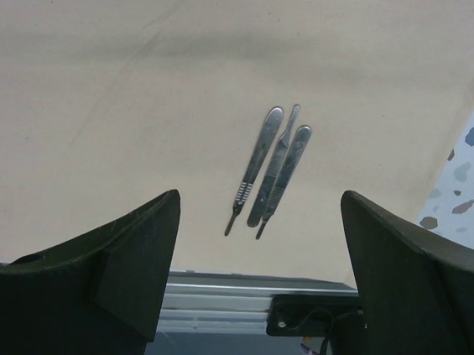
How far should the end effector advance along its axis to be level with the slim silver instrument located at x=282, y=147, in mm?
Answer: Something like 92 millimeters.
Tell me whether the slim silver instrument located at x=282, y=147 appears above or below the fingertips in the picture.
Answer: The slim silver instrument located at x=282, y=147 appears above the fingertips in the picture.
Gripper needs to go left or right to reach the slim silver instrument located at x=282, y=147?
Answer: Hmm, right.
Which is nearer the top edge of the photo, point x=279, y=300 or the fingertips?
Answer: The fingertips are nearer the top of the photo than point x=279, y=300.
